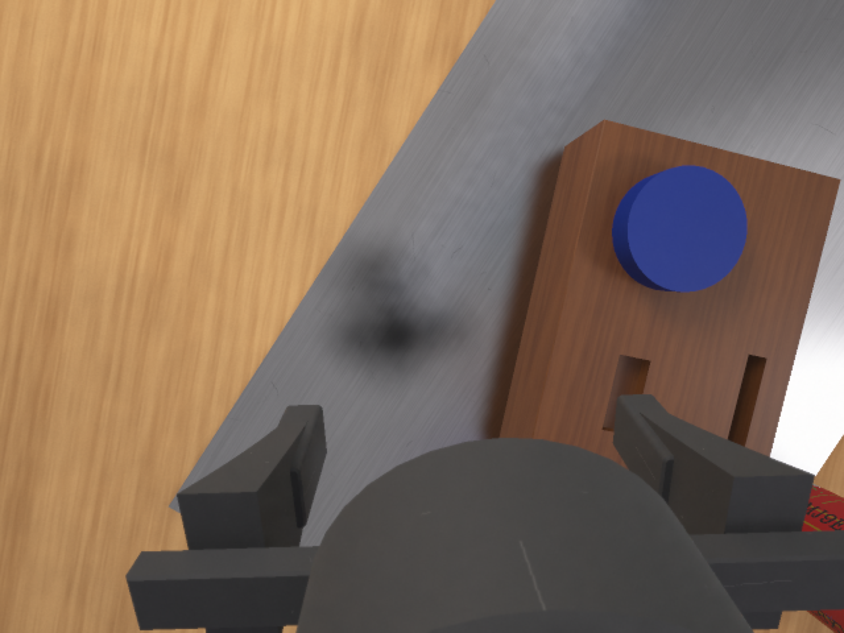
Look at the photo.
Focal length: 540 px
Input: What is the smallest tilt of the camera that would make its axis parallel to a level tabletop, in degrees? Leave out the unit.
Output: 83
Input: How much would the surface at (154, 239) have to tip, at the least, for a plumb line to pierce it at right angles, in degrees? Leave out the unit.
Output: 0
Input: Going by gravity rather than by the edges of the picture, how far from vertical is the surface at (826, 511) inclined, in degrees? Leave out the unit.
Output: 0
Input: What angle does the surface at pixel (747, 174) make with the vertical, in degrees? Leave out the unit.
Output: 90
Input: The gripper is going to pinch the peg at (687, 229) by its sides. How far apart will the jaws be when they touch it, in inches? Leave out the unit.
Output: 2
